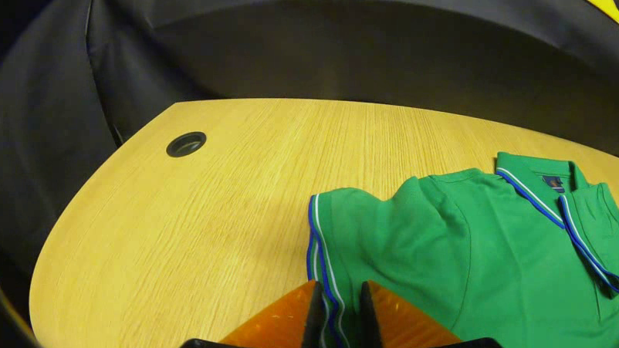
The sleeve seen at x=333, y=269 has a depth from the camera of 5.7 inches.
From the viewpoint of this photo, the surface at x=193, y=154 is 10.4 inches away.
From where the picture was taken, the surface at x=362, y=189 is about 8.0 inches away.
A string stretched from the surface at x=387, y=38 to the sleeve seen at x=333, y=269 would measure 11.9 inches.
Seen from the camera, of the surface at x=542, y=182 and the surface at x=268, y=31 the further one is the surface at x=268, y=31.
